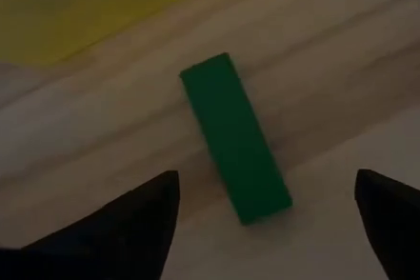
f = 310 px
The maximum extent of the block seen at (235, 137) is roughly 0.08 m.
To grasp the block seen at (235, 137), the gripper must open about 0.03 m.
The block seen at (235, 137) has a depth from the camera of 0.14 m.
